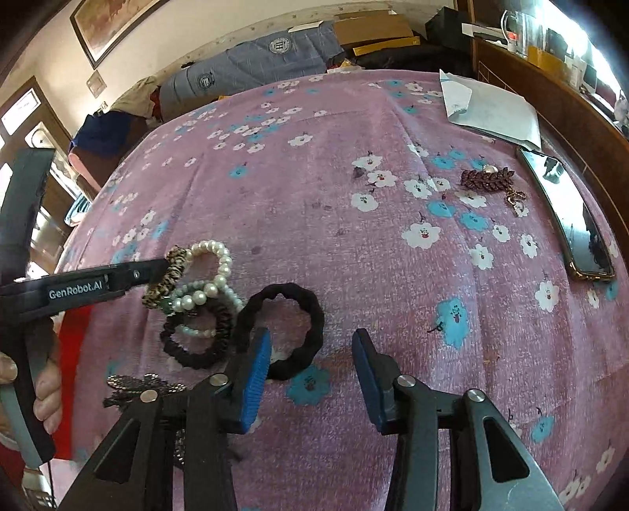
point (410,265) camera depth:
140mm
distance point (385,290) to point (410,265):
23mm
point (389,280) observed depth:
139mm
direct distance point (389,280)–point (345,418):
82mm
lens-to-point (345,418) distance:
107mm
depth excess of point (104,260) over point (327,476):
143mm
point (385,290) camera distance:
136mm
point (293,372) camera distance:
125mm
